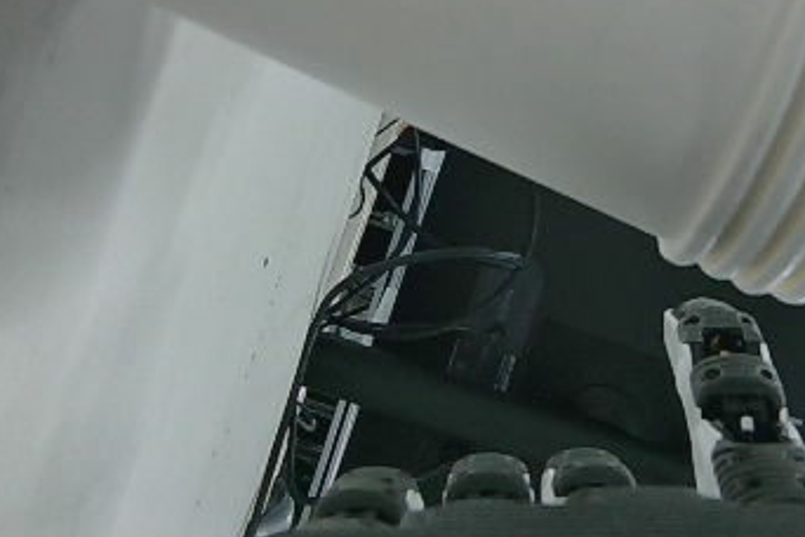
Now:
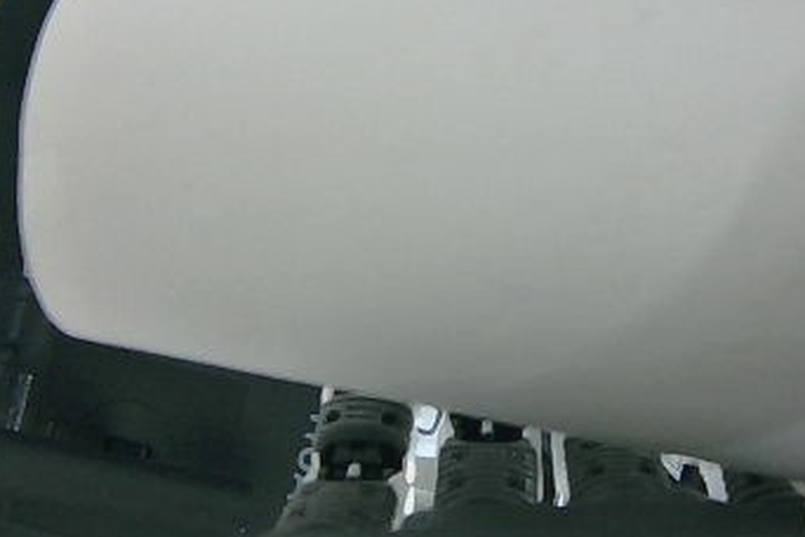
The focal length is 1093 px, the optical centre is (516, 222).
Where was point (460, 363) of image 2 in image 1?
out of view
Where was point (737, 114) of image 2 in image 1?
out of view
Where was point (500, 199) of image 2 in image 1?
out of view
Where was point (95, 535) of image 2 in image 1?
hidden
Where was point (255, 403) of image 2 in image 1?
hidden
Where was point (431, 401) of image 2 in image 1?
out of view
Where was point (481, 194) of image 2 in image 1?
out of view
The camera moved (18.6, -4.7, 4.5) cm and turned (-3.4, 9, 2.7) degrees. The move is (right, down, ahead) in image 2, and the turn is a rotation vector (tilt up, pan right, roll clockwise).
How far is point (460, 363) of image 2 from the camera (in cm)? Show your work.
In image 1: out of view, so can't triangulate
Depth by eye: about 12.9 cm
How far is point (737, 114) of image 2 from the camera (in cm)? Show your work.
In image 1: out of view, so can't triangulate
Depth by eye: about 11.4 cm
